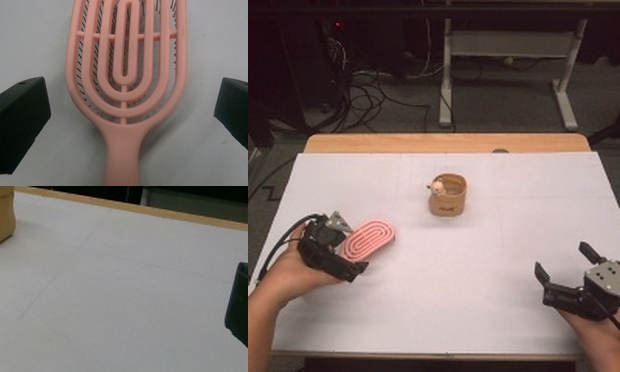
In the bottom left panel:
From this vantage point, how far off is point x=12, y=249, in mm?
Roughly 300 mm.

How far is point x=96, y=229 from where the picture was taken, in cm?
Maybe 37.5 cm.

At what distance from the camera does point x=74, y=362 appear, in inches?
I'd say 7.5 in.

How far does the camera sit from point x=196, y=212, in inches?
About 68.2 in.

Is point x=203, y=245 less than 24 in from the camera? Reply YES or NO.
YES

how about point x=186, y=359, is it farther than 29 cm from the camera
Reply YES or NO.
NO

